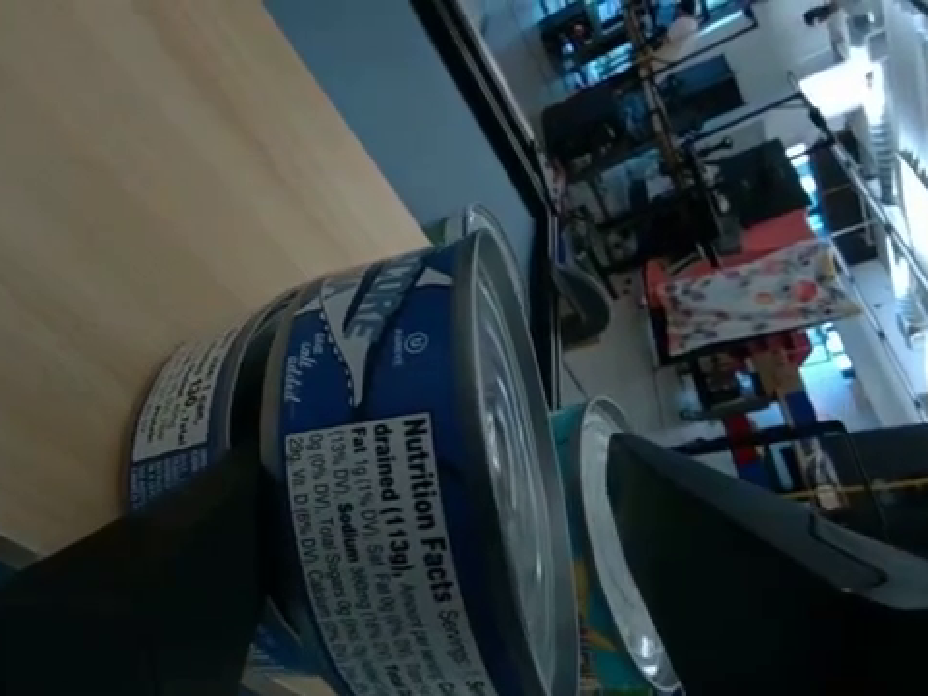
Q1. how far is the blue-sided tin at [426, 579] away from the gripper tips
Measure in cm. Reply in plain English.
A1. Looks like 2.6 cm.

